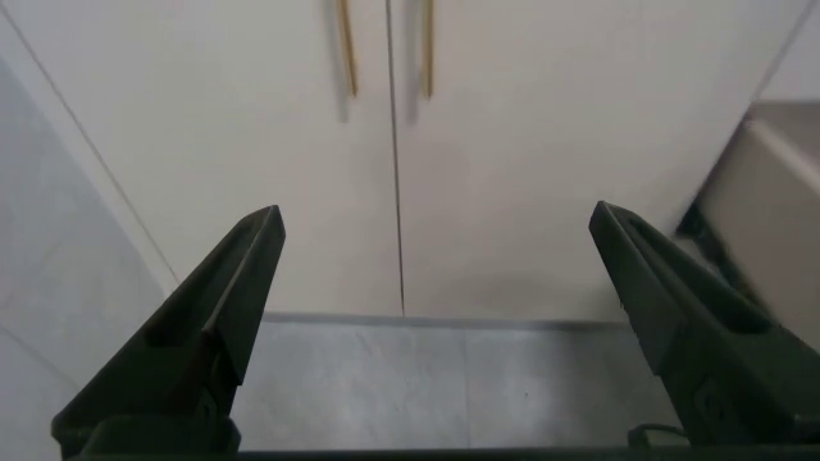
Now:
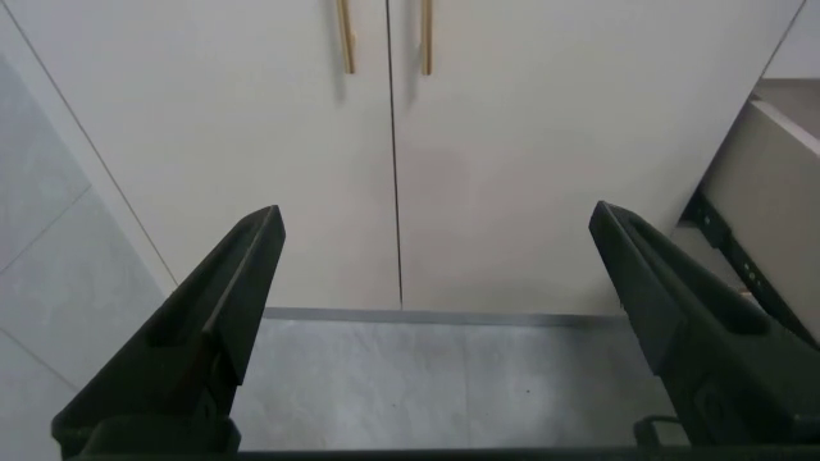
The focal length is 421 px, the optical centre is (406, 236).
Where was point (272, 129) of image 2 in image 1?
[276, 144]
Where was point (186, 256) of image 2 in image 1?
[192, 263]
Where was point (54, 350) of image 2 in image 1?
[66, 357]
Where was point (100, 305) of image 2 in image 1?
[109, 312]
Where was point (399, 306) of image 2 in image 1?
[400, 311]
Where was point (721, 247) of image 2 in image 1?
[716, 259]
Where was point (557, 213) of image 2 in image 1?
[556, 223]
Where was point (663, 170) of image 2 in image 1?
[659, 184]
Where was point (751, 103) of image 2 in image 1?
[746, 122]
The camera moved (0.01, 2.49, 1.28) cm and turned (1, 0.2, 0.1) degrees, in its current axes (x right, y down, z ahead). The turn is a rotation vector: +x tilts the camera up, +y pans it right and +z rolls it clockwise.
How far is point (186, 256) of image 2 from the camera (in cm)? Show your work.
Same point in image 1: (192, 263)
Lens distortion: small
Without the rotation = (192, 263) rotated by (-1, -0.2, -0.1) degrees = (190, 271)
Shift in y = 271 − 256 = 15 px
Pixels from centre = 271 − 236 = 35 px
Depth = (focal length × move down − pixels from centre × move ahead) ÷ shift = (421 × 2.49 − 35 × 1.28) ÷ 15 = (1048.29 − 44.8) ÷ 15 = 1003.49 ÷ 15 = 66.9 cm
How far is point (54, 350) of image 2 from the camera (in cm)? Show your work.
Same point in image 1: (66, 357)
Lens distortion: small
Without the rotation = (66, 357) rotated by (-1, -0.2, -0.1) degrees = (62, 366)
Shift in y = 366 − 350 = 16 px
Pixels from centre = 366 − 236 = 130 px
Depth = (focal length × move down − pixels from centre × move ahead) ÷ shift = (421 × 2.49 − 130 × 1.28) ÷ 16 = (1048.29 − 166.4) ÷ 16 = 881.89 ÷ 16 = 55.1 cm
